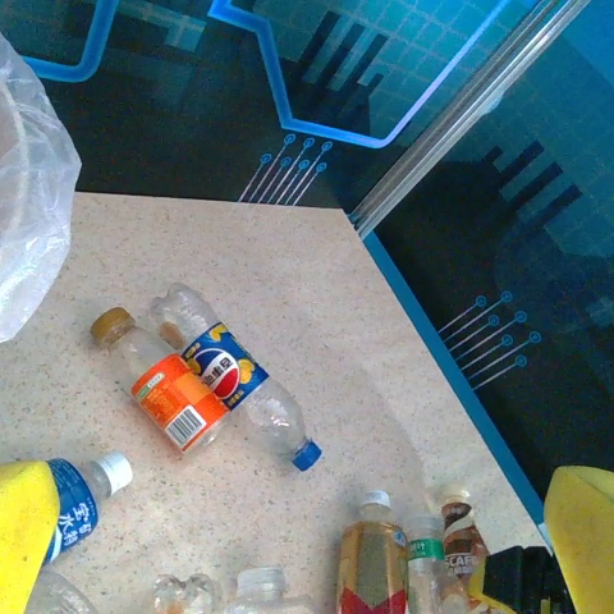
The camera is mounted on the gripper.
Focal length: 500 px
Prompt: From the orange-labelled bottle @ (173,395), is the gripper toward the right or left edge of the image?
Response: right

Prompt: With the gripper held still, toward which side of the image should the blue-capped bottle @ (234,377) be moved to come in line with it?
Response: right

